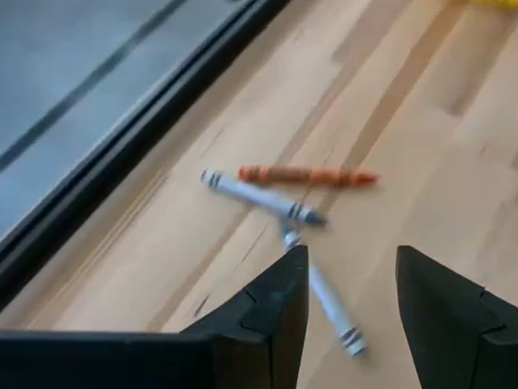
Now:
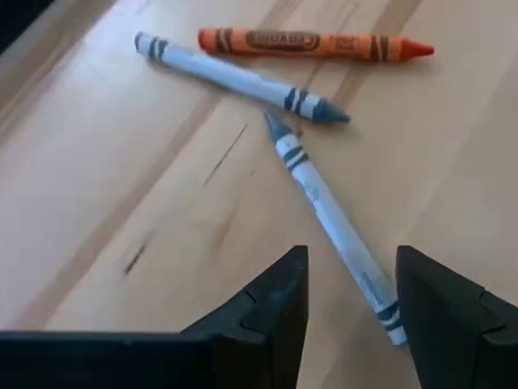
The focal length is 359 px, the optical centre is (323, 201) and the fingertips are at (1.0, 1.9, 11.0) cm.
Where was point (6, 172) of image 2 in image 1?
[121, 258]
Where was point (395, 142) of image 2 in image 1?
[356, 236]
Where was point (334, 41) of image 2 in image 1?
[319, 172]
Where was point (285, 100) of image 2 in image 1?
[290, 209]
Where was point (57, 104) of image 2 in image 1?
[152, 215]
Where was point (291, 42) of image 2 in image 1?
[293, 174]
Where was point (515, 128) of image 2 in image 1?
[427, 226]
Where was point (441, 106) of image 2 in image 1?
[383, 213]
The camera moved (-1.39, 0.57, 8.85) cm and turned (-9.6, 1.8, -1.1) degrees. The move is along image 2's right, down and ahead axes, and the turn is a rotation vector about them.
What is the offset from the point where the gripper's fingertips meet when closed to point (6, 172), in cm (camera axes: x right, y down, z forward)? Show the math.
Match in image 1: (121, 258)
Lens distortion: small
With the camera's turn undone = (121, 258) rotated by (9.6, -1.8, 1.1) degrees = (108, 194)
Parallax in x = 108 - 6 = 102 px
Pixels from centre = 108 - 323 = -215 px
Depth = (focal length · move right - pixels from centre · move ahead) / parallax = (359 · (-1.39) - (-215) · 8.85) / 102 = (-499.01 - (-1902.75)) / 102 = 1403.74 / 102 = 13.8 cm
Right of the camera ≈ -12.4 cm
Down from the camera ≈ -1.1 cm
From the fingertips = (right, down, depth) - fingertips = (-12.4, -1.1, 13.8) - (1.0, 1.9, 11.0) = (-13.4, -3.0, 2.8) cm
If I closed now, would that point be between the fingertips? no
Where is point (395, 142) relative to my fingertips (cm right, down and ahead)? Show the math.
Match in image 1: (356, 236)
Lens distortion: small
With the camera's turn undone = (356, 236) rotated by (9.6, -1.8, 1.1) degrees = (344, 176)
Parallax in x = 344 - 395 = -51 px
Pixels from centre = 344 - 323 = 21 px
Depth = (focal length · move right - pixels from centre · move ahead) / parallax = (359 · (-1.39) - 21 · 8.85) / (-51) = (-499.01 - 185.85) / (-51) = -684.86 / (-51) = 13.4 cm
Right of the camera = (x - centre x) · depth / focal length = (395 - 323) · 13.4 / 359 = 2.7 cm
Down from the camera = (y - centre y) · depth / focal length = (142 - 201) · 13.4 / 359 = -2.2 cm
From the fingertips = (right, down, depth) - fingertips = (2.7, -2.2, 13.4) - (1.0, 1.9, 11.0) = (1.7, -4.1, 2.4) cm
If I closed now, would that point be between the fingertips? no
